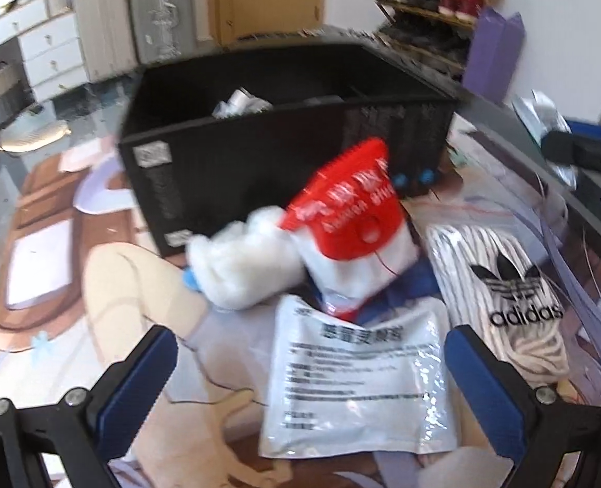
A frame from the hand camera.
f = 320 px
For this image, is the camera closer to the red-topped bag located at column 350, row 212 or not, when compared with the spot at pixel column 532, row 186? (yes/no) yes
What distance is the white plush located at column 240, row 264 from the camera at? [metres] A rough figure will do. 0.13 metres
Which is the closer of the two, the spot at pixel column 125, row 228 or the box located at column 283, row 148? the box located at column 283, row 148
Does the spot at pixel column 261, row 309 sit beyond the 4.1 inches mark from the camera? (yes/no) yes
